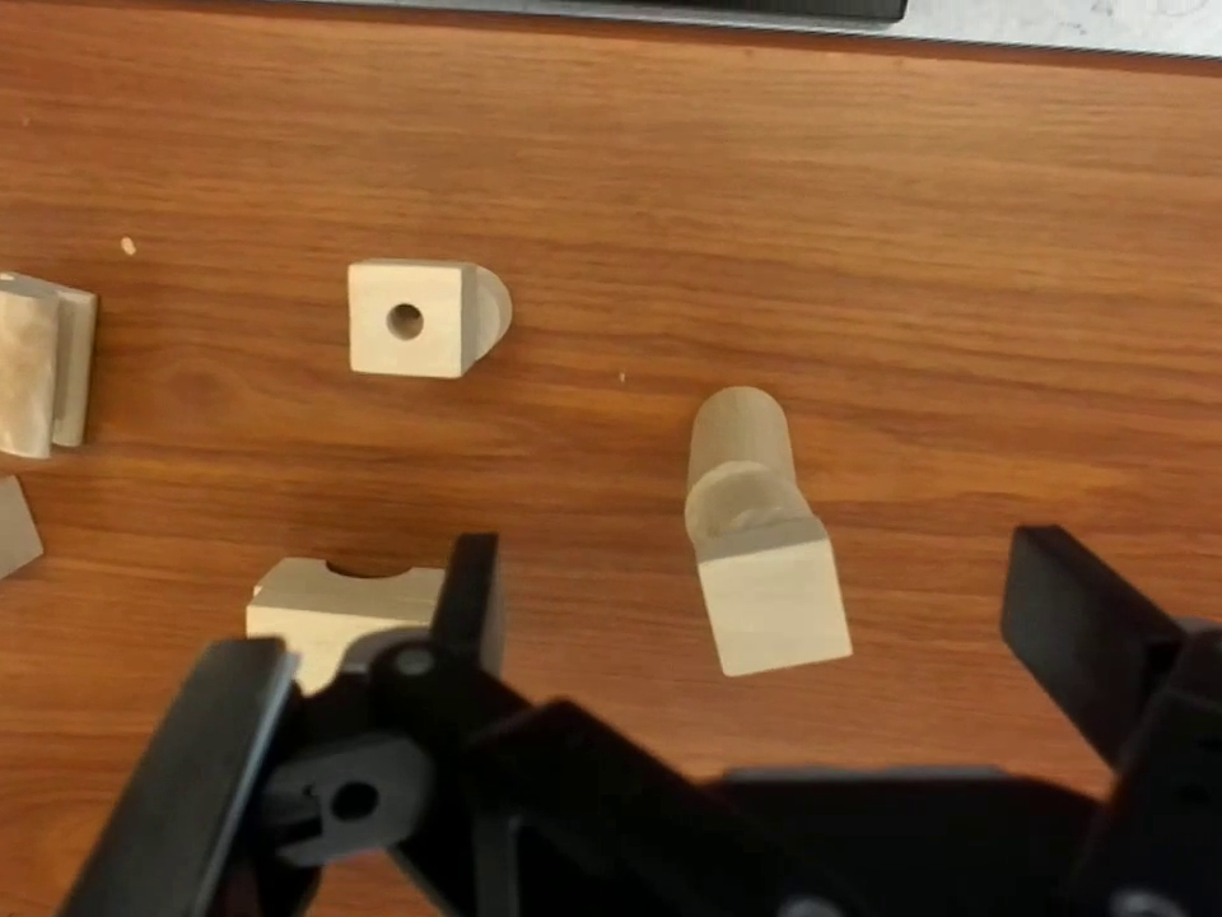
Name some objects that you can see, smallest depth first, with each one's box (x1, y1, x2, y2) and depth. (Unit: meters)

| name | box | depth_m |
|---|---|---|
| wooden peg block | [685, 387, 852, 676] | 0.211 |
| small wooden block | [696, 517, 853, 676] | 0.212 |
| wooden block with hole | [348, 260, 512, 378] | 0.262 |
| wooden block with hole | [246, 558, 444, 693] | 0.291 |

